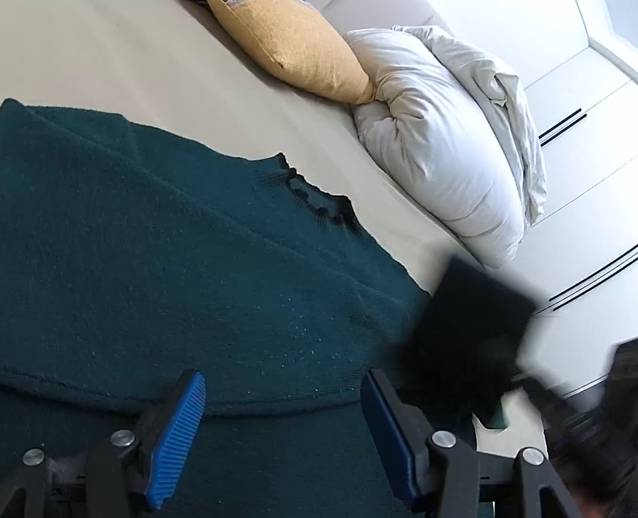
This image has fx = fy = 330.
the point at [229, 437] distance from viewpoint: 131 millimeters
distance camera to the point at [309, 252]: 269 millimeters
the mustard cushion located at [286, 35] or the rumpled white pillow located at [446, 133] in front: The mustard cushion
